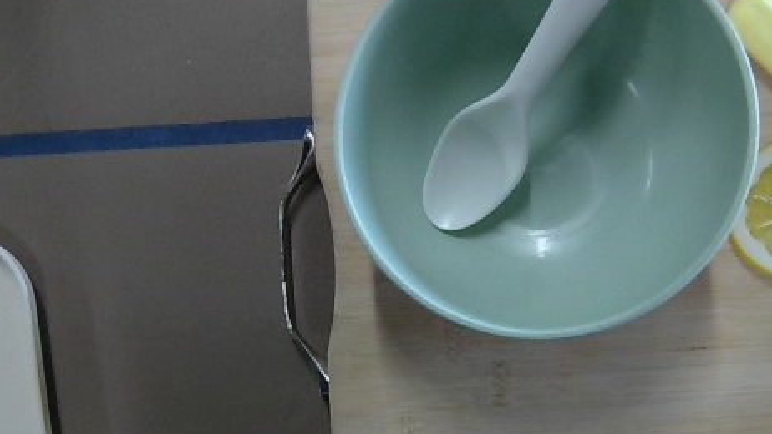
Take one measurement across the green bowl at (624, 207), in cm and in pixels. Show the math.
Physical span ≈ 13.5 cm
Edges: (348, 67), (744, 199)
Span in pixels = √((744 - 348)² + (199 - 67)²) = 417 px
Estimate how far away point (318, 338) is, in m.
0.339
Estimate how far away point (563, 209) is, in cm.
30.0
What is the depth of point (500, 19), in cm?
28.2
